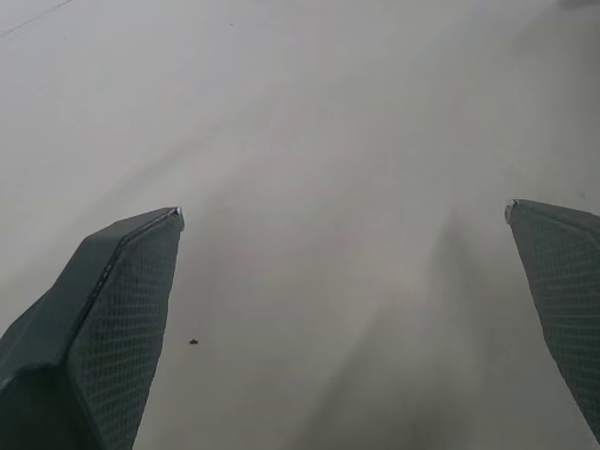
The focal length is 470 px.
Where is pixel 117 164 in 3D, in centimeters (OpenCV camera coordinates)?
(-6.6, -2.2, 16.9)

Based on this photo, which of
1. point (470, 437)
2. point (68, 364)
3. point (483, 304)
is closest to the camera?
point (68, 364)

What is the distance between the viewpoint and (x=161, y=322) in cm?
8.8

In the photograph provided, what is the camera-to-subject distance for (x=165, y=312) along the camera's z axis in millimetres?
91

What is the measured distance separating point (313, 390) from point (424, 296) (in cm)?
3.9

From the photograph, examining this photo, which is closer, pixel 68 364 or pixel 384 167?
pixel 68 364

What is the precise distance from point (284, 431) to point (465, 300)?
56mm

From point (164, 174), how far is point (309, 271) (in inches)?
2.55

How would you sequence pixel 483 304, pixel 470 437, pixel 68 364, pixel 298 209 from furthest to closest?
1. pixel 298 209
2. pixel 483 304
3. pixel 470 437
4. pixel 68 364

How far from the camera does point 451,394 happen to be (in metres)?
0.11

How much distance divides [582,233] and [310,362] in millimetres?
68

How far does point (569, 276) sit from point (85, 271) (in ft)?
0.25

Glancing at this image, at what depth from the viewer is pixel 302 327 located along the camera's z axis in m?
0.12

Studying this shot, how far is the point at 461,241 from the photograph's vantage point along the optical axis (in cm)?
13.5

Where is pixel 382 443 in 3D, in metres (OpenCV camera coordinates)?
(0.018, 0.047, 0.102)

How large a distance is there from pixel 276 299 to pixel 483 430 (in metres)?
0.06

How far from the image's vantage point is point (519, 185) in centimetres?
14.3

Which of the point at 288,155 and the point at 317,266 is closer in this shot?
the point at 317,266

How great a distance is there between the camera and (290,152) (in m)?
0.16

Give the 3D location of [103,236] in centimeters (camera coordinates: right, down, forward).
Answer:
(-3.1, 0.2, 7.5)

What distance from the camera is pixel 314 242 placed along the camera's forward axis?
5.53 inches

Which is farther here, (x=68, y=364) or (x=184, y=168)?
(x=184, y=168)

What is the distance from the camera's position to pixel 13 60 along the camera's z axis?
0.788ft
